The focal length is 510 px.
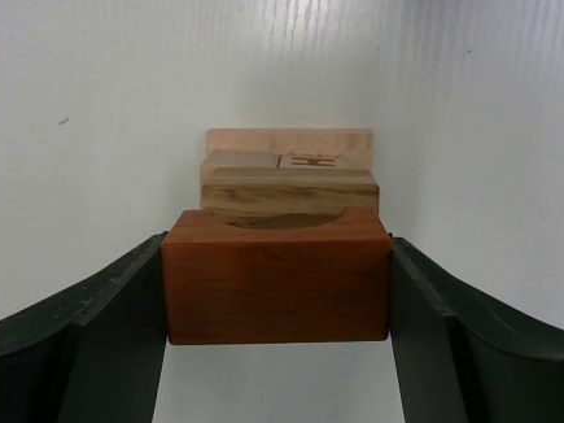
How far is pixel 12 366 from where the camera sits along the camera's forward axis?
6.7 cm

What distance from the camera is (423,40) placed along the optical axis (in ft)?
0.729

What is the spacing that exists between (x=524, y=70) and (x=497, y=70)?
12 millimetres

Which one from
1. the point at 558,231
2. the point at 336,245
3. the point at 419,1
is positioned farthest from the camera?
the point at 558,231

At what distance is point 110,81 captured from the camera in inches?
9.21

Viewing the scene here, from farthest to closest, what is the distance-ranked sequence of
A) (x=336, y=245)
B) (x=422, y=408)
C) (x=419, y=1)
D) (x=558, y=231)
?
1. (x=558, y=231)
2. (x=419, y=1)
3. (x=336, y=245)
4. (x=422, y=408)

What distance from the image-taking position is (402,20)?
0.220m

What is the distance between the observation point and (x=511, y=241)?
0.246 metres

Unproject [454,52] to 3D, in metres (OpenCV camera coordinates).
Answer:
(0.078, -0.072, 0.223)

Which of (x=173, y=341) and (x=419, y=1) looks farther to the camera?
(x=419, y=1)

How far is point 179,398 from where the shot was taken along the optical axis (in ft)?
0.912

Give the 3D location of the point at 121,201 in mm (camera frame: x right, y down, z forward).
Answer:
(-78, -5, 250)

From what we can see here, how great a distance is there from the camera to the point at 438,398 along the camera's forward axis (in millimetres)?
92

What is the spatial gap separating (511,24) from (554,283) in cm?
12.9

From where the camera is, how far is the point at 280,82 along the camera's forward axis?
0.755 feet

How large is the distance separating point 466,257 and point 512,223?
28 millimetres

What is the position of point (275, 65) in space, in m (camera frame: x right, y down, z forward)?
(-0.003, -0.066, 0.228)

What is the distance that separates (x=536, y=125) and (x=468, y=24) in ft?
0.187

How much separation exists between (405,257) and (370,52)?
13.2 centimetres

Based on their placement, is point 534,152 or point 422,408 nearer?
point 422,408

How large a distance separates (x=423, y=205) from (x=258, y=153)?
84 millimetres

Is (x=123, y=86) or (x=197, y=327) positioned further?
(x=123, y=86)

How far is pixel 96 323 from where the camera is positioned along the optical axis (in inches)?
3.66
